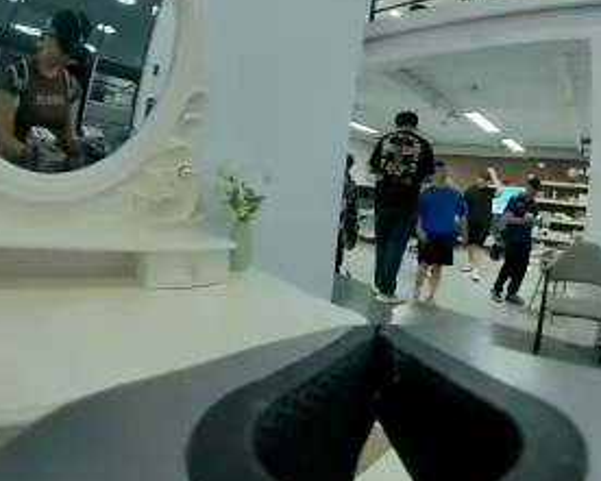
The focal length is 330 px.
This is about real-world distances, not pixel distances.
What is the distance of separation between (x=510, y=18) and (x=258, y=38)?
2593mm

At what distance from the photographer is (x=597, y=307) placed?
4.851 feet

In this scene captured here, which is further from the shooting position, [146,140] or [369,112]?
[369,112]

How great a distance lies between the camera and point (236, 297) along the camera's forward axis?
26.34 inches

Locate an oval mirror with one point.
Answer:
[62, 59]

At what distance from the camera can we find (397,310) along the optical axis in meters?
2.90

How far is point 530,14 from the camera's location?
6.046ft

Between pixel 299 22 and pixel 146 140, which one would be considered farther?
pixel 299 22

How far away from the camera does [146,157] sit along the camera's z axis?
66.6 cm

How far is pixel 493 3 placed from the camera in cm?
201.6

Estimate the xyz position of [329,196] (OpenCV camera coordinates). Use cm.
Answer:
(10.0, -15.0, 113.6)

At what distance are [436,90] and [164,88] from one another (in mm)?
4235

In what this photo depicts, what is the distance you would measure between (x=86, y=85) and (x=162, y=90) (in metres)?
0.16

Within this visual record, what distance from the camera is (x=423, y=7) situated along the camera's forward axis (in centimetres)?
278.7

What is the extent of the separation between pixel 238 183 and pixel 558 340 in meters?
2.60

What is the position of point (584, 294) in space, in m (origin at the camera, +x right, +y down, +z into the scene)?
(1.886, 0.484, 1.767)

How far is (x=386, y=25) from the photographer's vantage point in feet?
9.48

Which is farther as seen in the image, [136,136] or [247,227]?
[247,227]
